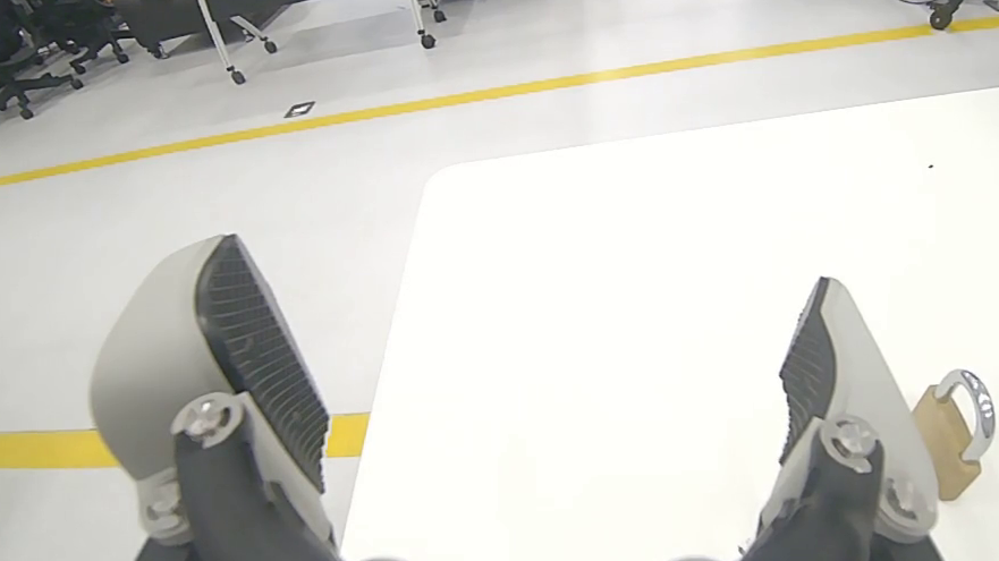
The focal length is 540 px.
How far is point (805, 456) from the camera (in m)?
0.08
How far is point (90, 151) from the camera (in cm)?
243.2
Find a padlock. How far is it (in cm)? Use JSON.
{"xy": [942, 430], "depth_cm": 24.3}
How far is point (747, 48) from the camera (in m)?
2.16
